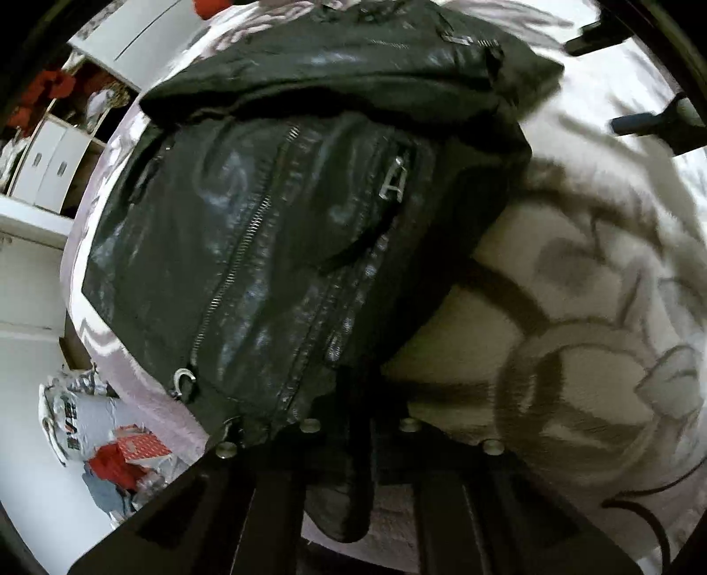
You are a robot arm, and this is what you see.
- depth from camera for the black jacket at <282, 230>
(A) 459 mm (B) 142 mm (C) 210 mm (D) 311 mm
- (B) 142 mm
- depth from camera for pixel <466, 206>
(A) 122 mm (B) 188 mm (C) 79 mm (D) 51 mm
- (A) 122 mm
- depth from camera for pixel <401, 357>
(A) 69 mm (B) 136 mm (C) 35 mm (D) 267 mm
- (B) 136 mm
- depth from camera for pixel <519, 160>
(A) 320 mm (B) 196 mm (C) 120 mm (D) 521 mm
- (C) 120 mm
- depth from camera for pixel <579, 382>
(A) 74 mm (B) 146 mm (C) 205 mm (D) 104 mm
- (D) 104 mm
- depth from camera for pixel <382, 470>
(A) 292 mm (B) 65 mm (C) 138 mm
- (B) 65 mm
